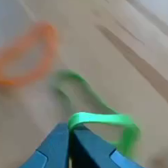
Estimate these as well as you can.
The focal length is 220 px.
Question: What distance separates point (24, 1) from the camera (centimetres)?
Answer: 22.4 cm

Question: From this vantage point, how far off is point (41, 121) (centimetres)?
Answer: 16.0 cm

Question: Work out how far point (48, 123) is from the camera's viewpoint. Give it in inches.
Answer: 6.3 in

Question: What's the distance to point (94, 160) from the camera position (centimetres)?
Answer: 6.7 cm

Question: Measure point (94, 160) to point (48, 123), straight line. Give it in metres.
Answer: 0.098 m

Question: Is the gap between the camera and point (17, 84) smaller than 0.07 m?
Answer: no

